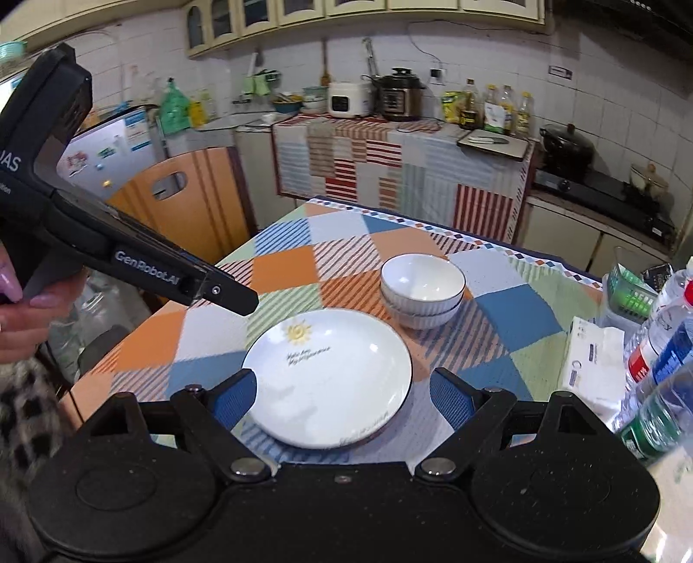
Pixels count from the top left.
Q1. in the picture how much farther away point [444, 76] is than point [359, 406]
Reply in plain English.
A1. About 0.949 m.

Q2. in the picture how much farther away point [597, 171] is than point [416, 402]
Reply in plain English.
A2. About 0.742 m.

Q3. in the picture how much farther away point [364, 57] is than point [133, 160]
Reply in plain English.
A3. About 0.372 m.

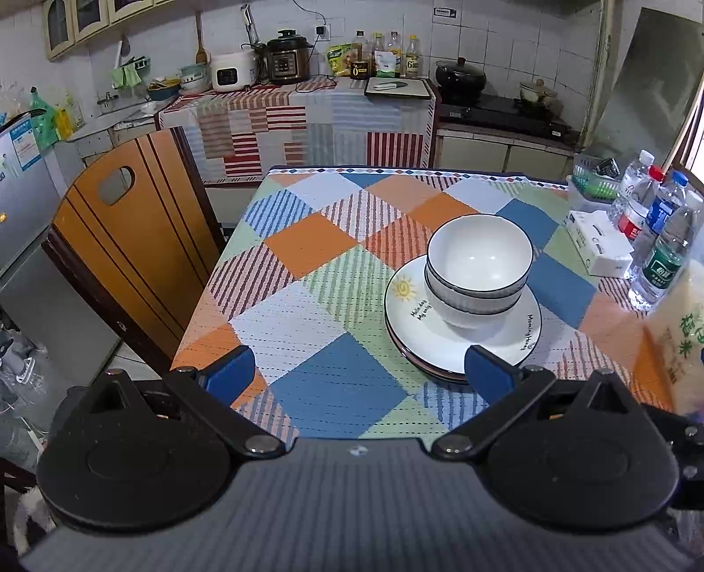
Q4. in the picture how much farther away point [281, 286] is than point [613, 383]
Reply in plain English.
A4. About 0.407 m.

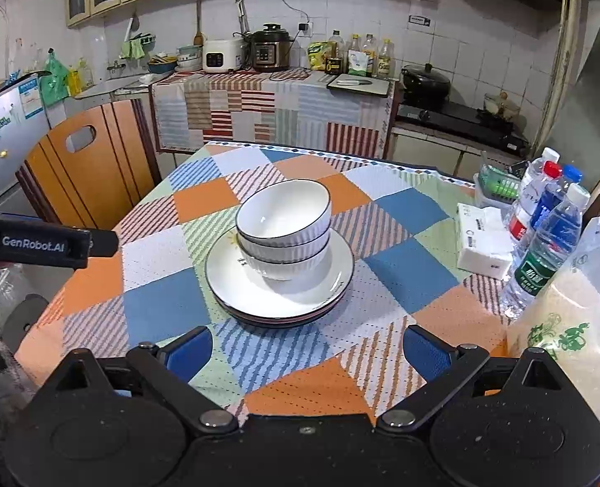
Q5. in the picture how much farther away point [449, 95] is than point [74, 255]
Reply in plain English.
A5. About 1.355 m.

